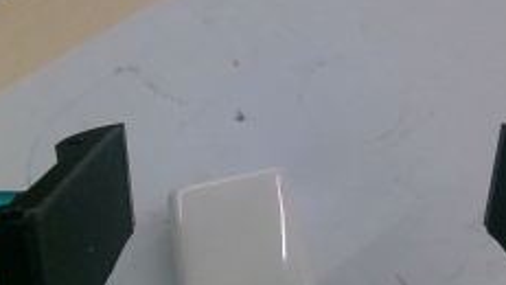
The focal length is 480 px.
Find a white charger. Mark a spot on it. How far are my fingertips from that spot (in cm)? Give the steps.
Where the fingertips would meet: at (309, 155), depth ~ 11.2 cm
White charger: at (239, 244), depth ~ 16.7 cm
Forward = object depth - fingertip depth = 16.7 - 11.2 = 5.5 cm
Right of the fingertips ~ -2.0 cm
Down from the fingertips ~ 3.2 cm
Total distance = sqrt(forward**2 + right**2 + down**2) = sqrt(5.5**2 + (-2.0)**2 + 3.2**2) = 6.7 cm
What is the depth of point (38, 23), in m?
0.275
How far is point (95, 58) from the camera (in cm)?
24.7
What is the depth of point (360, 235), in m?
0.196
